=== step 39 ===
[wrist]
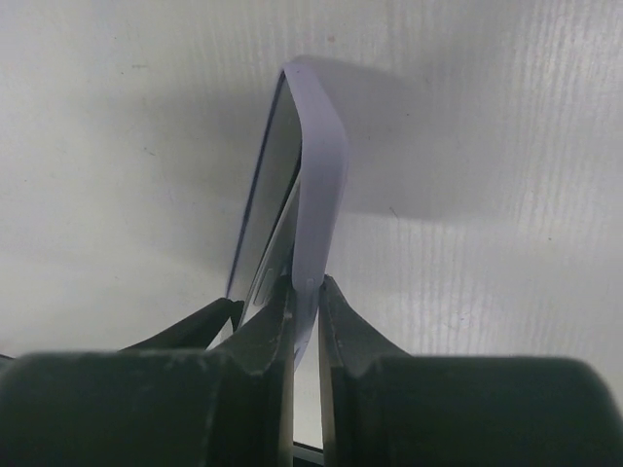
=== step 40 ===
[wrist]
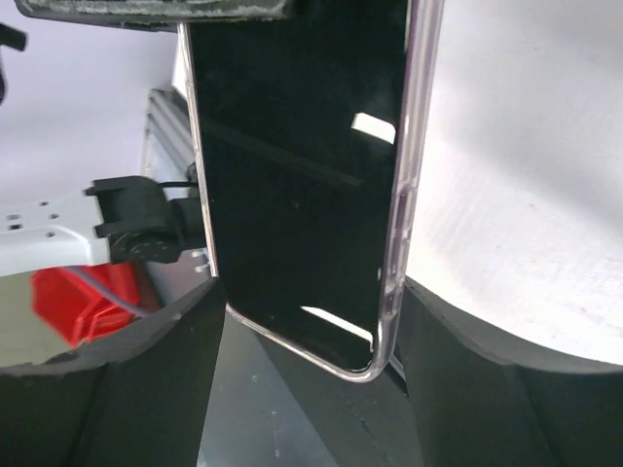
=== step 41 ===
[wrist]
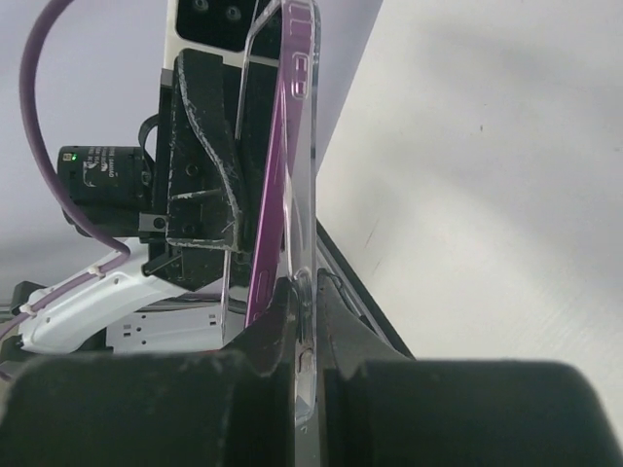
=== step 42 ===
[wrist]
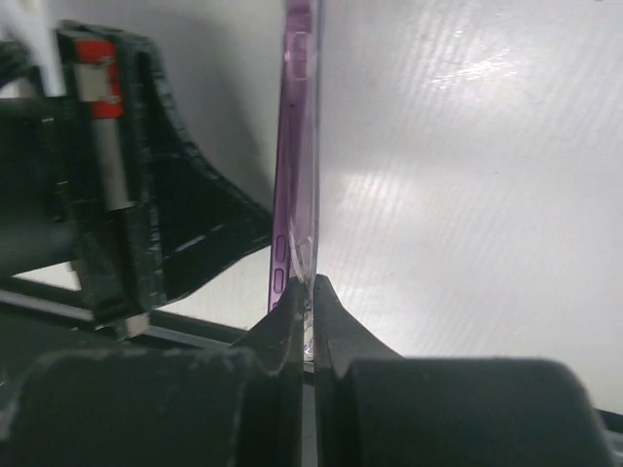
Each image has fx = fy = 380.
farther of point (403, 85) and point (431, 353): point (431, 353)
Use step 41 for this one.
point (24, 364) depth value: 34.0 centimeters
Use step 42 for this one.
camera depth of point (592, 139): 17.3 centimeters
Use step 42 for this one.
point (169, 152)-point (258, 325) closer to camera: point (258, 325)
